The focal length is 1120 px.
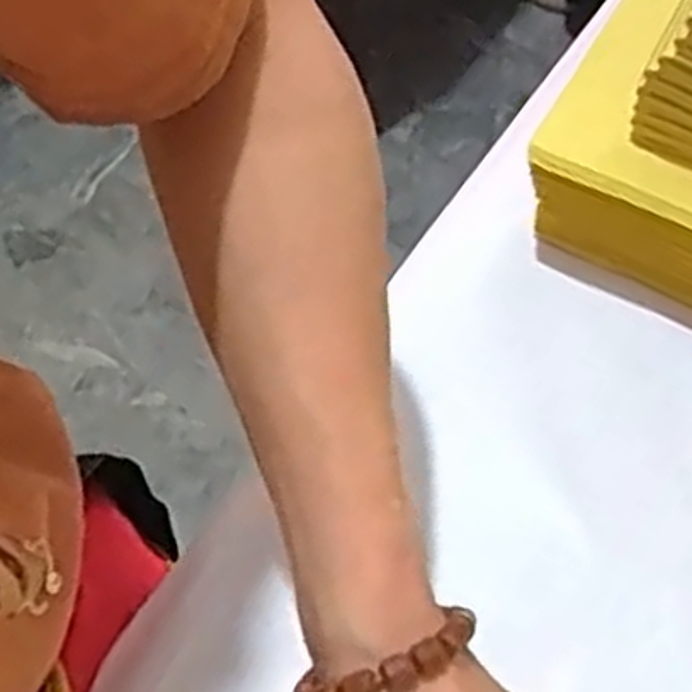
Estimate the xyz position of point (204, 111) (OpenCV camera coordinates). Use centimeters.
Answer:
(-3.9, -6.6, 30.8)

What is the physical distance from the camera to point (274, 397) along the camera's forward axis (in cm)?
31.8

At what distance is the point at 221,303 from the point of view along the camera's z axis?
0.329m

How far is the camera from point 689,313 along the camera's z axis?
48.8cm

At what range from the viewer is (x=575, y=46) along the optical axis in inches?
22.69

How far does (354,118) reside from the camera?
1.116 feet

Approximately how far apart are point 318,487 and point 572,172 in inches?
8.30

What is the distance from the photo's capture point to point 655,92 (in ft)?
1.416

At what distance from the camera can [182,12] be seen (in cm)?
27.2

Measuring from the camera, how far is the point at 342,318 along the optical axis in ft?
1.075

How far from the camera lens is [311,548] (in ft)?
1.019

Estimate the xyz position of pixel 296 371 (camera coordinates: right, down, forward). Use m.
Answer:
(-0.013, 0.006, 0.314)

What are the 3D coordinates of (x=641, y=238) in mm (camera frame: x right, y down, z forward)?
(124, -46, 468)
